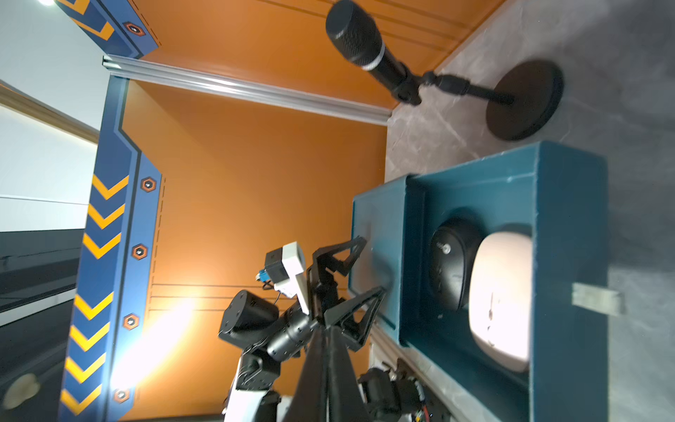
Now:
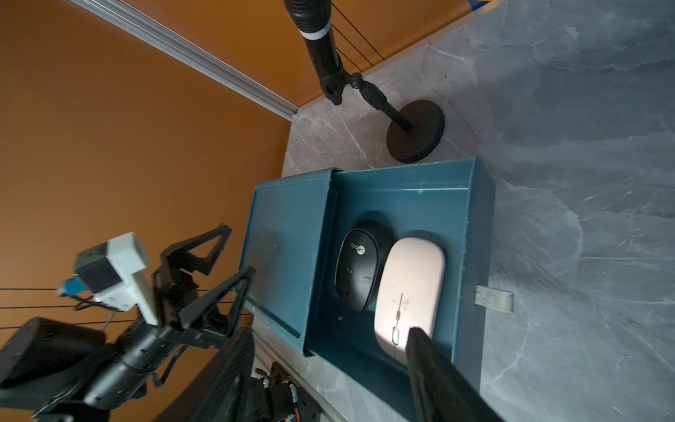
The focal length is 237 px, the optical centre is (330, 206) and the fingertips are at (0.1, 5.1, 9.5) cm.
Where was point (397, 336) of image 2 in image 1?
[492, 336]
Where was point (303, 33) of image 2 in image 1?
[363, 67]
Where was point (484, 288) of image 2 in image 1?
[583, 286]
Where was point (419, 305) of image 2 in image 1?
[512, 304]
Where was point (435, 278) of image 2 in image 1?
[528, 274]
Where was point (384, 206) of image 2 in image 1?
[472, 201]
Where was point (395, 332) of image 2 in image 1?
[490, 332]
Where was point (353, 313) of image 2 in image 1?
[450, 312]
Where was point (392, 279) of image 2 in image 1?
[481, 277]
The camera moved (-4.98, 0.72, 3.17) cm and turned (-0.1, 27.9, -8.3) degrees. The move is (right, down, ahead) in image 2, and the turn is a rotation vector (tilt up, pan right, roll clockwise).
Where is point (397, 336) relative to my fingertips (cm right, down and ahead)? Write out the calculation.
In image 1: (492, 336)
Lens distortion: small
Corrected for the turn = (492, 336) rotated by (0.1, -27.9, 8.3) degrees = (341, 326)
Disparity in x = 341 - 397 = -56 px
Pixels from centre = 341 - 330 = 11 px
Depth = (focal length * move right - pixels from centre * move ahead) / disparity = (237 * (-4.98) - 11 * 3.17) / (-56) = (-1180.26 - 34.87) / (-56) = -1215.13 / (-56) = 21.7 cm
Right of the camera: about 6.2 cm
Down from the camera: about 11.2 cm
From the fingertips = (right, down, depth) - fingertips = (6.2, 11.2, 21.7) - (0.1, 5.1, 9.5) = (6.1, 6.1, 12.2) cm
If I closed now, would that point be between the fingertips? no
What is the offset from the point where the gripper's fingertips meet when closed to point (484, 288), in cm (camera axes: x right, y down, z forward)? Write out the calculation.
In image 1: (583, 286)
Lens distortion: small
Corrected for the turn = (583, 286) rotated by (0.1, -27.9, 8.3) degrees = (403, 283)
Disparity in x = 403 - 484 = -81 px
Pixels from centre = 403 - 330 = 73 px
Depth = (focal length * move right - pixels from centre * move ahead) / disparity = (237 * (-4.98) - 73 * 3.17) / (-81) = (-1180.26 - 231.41) / (-81) = -1411.67 / (-81) = 17.4 cm
Right of the camera: about 11.4 cm
Down from the camera: about 5.7 cm
From the fingertips = (right, down, depth) - fingertips = (11.4, 5.7, 17.4) - (0.1, 5.1, 9.5) = (11.3, 0.6, 7.9) cm
If I closed now, would that point be between the fingertips? no
